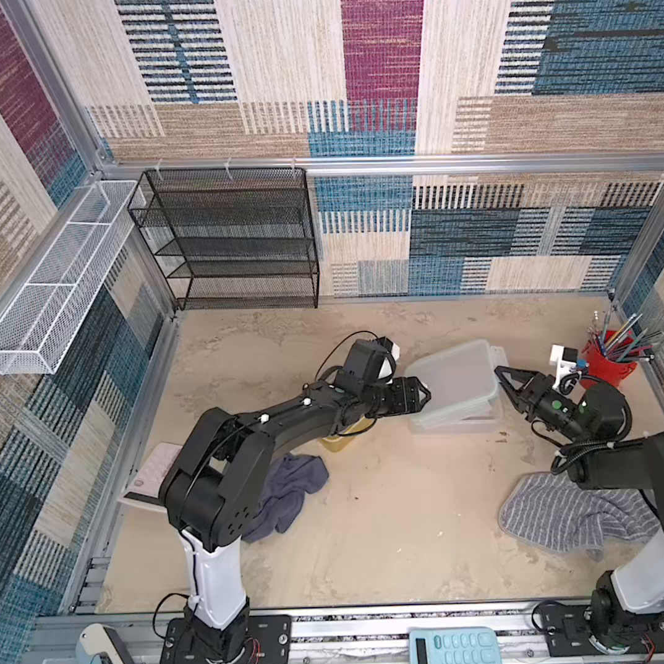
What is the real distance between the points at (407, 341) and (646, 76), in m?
0.70
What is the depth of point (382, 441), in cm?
96.5
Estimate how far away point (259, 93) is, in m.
0.86
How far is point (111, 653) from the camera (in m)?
0.71
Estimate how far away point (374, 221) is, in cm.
109.6
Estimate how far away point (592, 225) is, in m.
1.11
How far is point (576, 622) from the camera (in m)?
0.76
